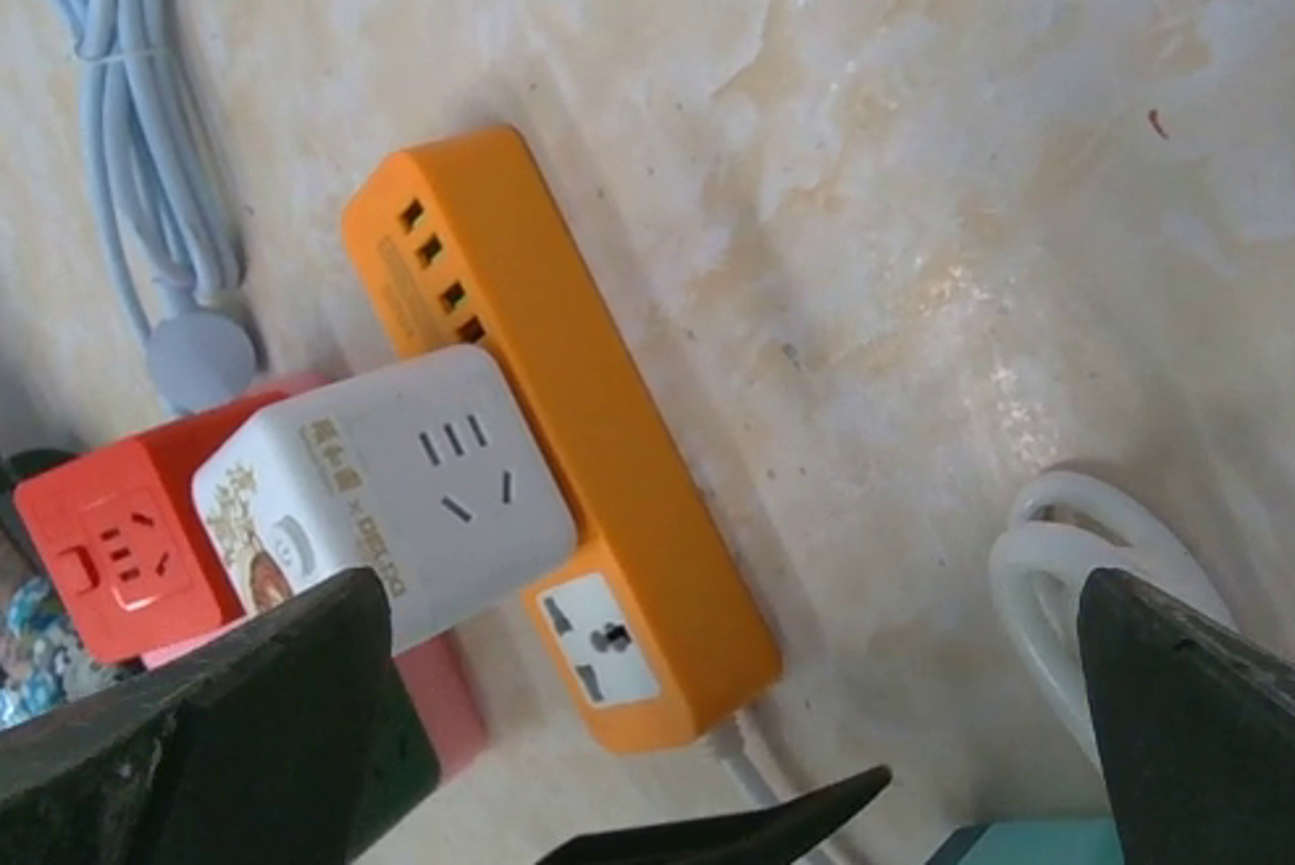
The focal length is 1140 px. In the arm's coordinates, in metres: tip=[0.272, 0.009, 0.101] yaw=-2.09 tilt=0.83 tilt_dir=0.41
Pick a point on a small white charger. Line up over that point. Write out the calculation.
Small white charger: at (384, 471)
Where the gripper would land: (1058, 402)
Gap right in the picture ≈ -0.112 m
Gap up in the picture ≈ -0.024 m
Picture right, in the arm's axes = (cos(yaw), sin(yaw)) = (cos(-2.09), sin(-2.09)) = (-0.496, -0.868)
Picture up, in the arm's axes = (-sin(yaw), cos(yaw)) = (0.868, -0.496)
Move = gap right × picture right + gap up × picture up = -0.112 × (-0.496, -0.868) + (-0.024) × (0.868, -0.496) = (0.035, 0.109) m
Goal = tip + move = (0.272, 0.009) + (0.035, 0.109) = (0.307, 0.118) m
Length of the move = √(0.035² + 0.109²) = 0.114 m
Lined up before moving (within 0.02 m)? 0.114 ≥ 0.02, so no
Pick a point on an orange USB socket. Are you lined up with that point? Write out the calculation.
Orange USB socket: at (453, 227)
Where the gripper would land: (1058, 402)
Gap right in the picture ≈ -0.138 m
Gap up in the picture ≈ 0.016 m
Picture right, in the arm's axes = (cos(yaw), sin(yaw)) = (cos(-2.09), sin(-2.09)) = (-0.496, -0.868)
Picture up, in the arm's axes = (-sin(yaw), cos(yaw)) = (0.868, -0.496)
Move = gap right × picture right + gap up × picture up = -0.138 × (-0.496, -0.868) + 0.016 × (0.868, -0.496) = (0.082, 0.112) m
Goal = tip + move = (0.272, 0.009) + (0.082, 0.112) = (0.354, 0.121) m
Length of the move = √(0.082² + 0.112²) = 0.139 m
Lined up (within 0.02 m)? 0.139 ≥ 0.02, so no
